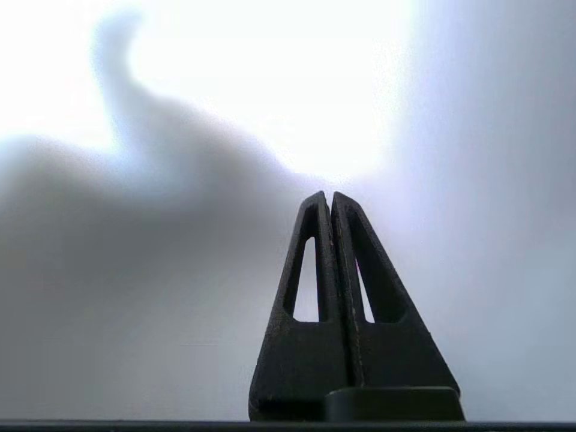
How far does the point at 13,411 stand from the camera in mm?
202

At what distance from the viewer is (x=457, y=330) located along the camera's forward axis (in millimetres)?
284

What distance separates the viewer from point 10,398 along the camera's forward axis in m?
0.198

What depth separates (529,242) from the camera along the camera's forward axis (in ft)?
0.864

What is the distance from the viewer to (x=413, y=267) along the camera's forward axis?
23.9 centimetres

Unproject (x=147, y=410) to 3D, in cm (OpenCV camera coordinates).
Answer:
(-8.2, 11.4, 22.8)

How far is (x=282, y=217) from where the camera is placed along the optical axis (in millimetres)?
193

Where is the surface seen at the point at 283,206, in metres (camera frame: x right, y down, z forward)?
(-0.002, -0.005, 0.190)

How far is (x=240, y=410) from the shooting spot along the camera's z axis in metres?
0.249

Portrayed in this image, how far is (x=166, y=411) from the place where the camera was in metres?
0.233

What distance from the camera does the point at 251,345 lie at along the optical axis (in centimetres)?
22.8
